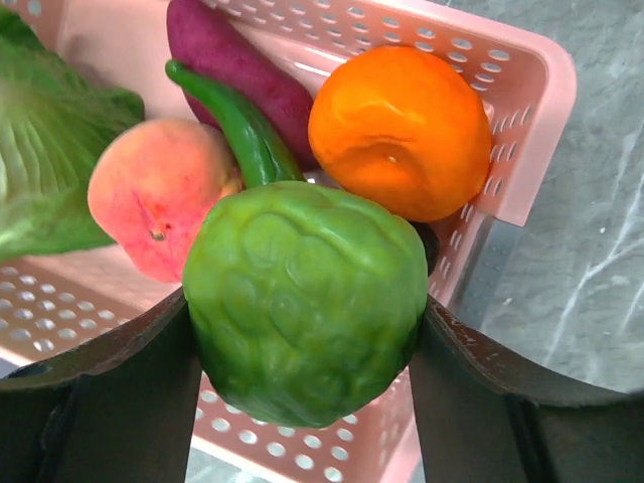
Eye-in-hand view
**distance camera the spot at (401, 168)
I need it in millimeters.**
about 192mm

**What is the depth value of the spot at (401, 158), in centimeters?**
about 18.6cm

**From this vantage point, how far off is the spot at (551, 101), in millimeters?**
about 152mm

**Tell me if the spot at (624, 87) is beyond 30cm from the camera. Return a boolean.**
false

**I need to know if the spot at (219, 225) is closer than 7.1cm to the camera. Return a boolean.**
false

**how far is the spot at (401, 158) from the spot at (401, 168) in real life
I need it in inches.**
about 0.3in

